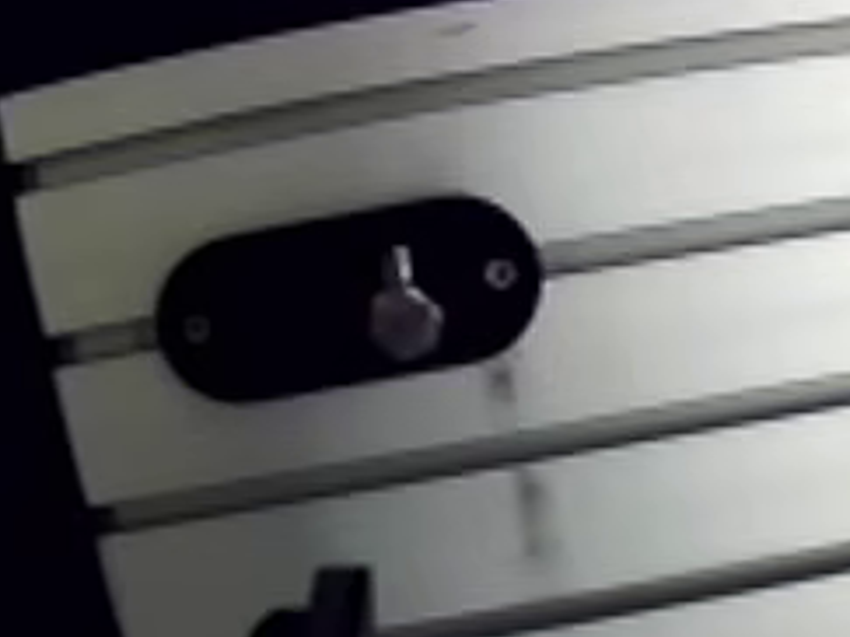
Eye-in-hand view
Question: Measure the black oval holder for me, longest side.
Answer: I make the black oval holder about 0.105 meters.

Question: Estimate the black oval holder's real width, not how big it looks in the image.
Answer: Best guess: 0.046 meters.

